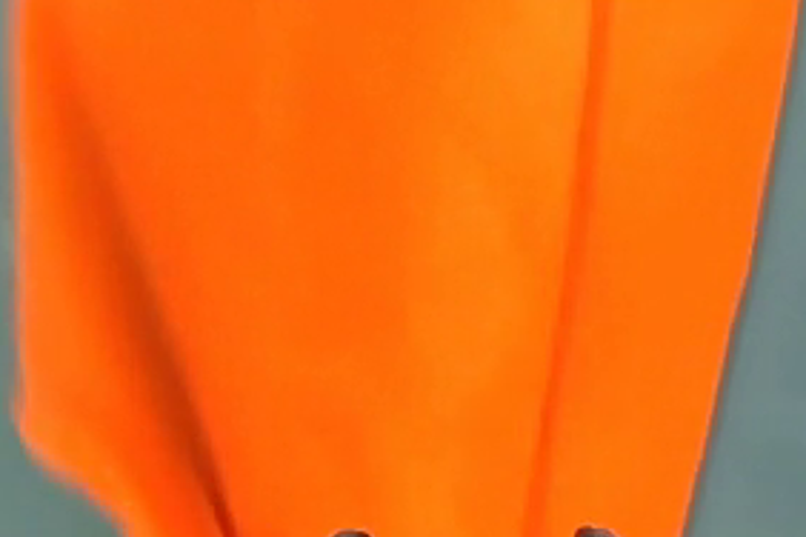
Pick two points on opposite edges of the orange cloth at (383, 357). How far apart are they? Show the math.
True size ≈ 16.5 cm
Edge pixels: (22, 302), (711, 408)
Apparent size = √((711 − 22)² + (408 − 302)²) = 697 px
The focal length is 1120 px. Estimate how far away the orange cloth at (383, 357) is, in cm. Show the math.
Depth = focal length × true size / apparent size = 1120 × 16.5 / 697 = 26.5 cm
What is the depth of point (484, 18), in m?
0.26
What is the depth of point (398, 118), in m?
0.26
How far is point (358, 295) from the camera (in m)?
0.26
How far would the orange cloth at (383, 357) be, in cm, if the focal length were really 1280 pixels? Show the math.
Depth = focal length × true size / apparent size = 1280 × 16.5 / 697 = 30.3 cm
